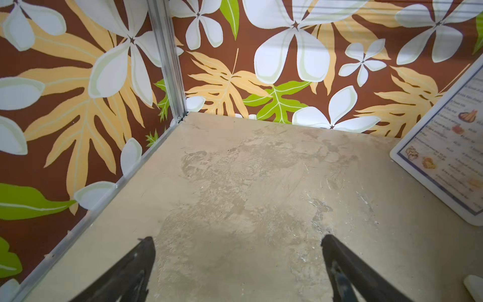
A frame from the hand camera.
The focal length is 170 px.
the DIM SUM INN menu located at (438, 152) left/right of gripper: right
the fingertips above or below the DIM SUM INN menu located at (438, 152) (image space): below
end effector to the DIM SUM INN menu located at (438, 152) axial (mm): 210
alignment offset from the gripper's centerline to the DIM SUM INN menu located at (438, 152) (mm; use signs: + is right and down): [362, 56]
